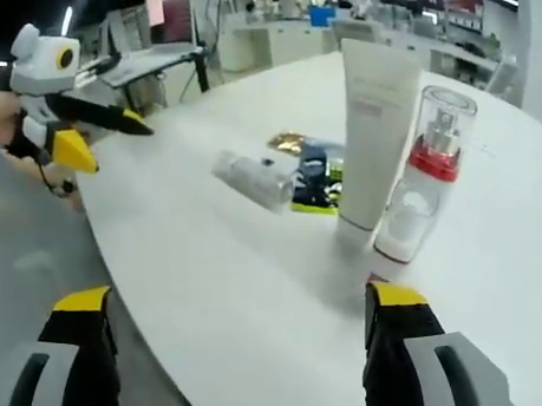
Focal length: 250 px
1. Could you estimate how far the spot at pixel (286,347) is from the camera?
17.9 cm
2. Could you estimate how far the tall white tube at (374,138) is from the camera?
16.9 cm
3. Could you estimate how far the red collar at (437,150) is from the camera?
13.1 cm
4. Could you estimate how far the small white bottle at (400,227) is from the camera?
13.0 cm
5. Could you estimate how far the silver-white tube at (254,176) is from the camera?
30.6 cm
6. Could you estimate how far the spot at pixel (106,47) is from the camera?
106.4 cm
